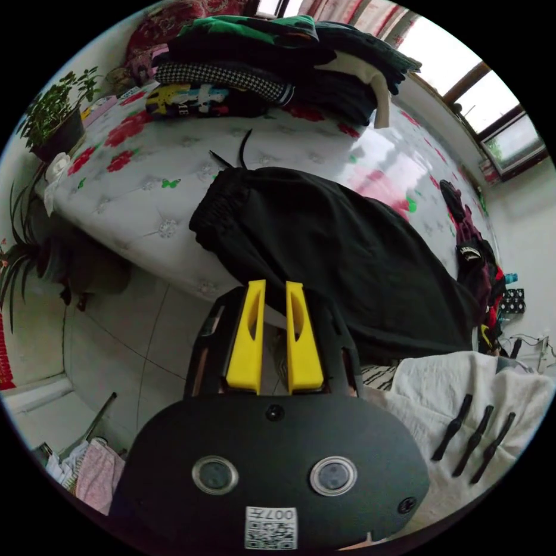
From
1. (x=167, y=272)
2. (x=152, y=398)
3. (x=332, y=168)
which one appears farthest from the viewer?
(x=152, y=398)

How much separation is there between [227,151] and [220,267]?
0.30 metres

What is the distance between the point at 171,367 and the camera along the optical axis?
104.5 centimetres

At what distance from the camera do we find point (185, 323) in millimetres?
1151

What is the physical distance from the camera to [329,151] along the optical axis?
1.328 feet

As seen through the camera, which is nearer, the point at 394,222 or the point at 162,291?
the point at 394,222

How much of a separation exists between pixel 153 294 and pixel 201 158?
124.2cm

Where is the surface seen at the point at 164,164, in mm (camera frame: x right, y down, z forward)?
(-283, -284, 302)

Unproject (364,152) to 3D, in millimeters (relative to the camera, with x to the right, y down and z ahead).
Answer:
(306, -449, 447)

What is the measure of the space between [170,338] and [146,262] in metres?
1.12

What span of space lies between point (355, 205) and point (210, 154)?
37.4cm

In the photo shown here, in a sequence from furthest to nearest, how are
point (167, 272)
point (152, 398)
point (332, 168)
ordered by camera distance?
point (152, 398) > point (332, 168) > point (167, 272)

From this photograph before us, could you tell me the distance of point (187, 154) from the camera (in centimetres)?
32.0

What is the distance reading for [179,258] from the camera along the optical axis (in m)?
0.28

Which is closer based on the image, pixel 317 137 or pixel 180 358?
pixel 317 137

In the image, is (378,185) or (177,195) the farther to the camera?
(378,185)

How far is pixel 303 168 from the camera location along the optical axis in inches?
14.42

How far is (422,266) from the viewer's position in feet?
1.18

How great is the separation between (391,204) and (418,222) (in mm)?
129

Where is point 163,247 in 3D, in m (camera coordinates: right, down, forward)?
(-0.220, -0.061, 0.275)

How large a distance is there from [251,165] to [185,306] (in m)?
1.17

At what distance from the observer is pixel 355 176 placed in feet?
1.31

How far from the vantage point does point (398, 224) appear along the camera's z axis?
1.143 ft
